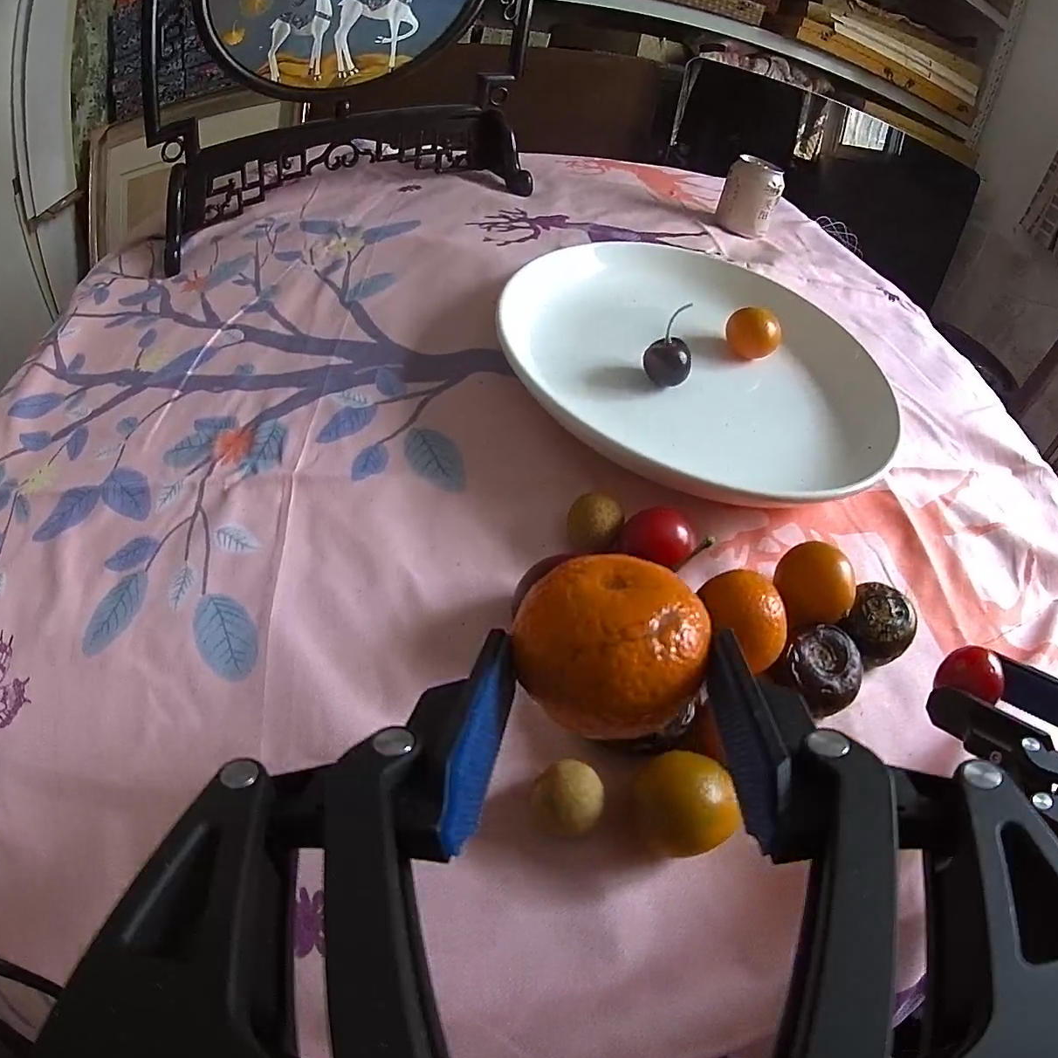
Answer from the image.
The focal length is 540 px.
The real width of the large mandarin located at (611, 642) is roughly 4.2 cm.
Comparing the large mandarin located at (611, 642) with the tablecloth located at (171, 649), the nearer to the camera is the large mandarin.
